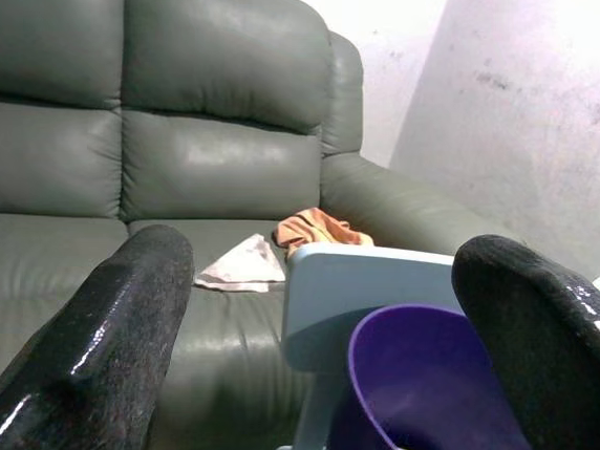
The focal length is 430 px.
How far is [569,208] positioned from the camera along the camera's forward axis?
1106 mm

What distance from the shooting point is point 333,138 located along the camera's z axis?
118.7 centimetres

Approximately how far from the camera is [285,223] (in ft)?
3.105

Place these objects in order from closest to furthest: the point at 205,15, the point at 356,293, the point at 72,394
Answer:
the point at 72,394 < the point at 356,293 < the point at 205,15

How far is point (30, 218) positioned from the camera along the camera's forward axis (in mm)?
817

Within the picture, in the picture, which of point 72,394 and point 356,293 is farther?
point 356,293

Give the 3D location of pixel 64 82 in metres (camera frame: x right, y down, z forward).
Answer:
(-0.480, -0.291, 0.844)

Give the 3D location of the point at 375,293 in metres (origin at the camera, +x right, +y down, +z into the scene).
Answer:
(0.100, 0.090, 0.566)

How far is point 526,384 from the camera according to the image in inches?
3.01

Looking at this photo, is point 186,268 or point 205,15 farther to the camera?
point 205,15

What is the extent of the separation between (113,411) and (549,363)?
6.9 cm

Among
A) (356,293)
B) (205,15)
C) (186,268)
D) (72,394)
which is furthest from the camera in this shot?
(205,15)

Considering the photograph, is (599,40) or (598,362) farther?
(599,40)

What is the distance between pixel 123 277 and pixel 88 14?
96.6cm

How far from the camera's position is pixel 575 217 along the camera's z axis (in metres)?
1.093

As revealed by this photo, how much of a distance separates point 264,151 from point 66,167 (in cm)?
44.0

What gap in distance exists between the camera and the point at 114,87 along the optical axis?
0.897 metres

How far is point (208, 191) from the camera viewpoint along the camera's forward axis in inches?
37.98

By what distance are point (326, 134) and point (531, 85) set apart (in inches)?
23.93

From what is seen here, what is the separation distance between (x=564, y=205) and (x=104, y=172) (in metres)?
1.139

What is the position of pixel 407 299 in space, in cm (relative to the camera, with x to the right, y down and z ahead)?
(14.7, 10.1, 58.2)

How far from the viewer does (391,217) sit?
3.180 ft

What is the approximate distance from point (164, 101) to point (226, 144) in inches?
6.59
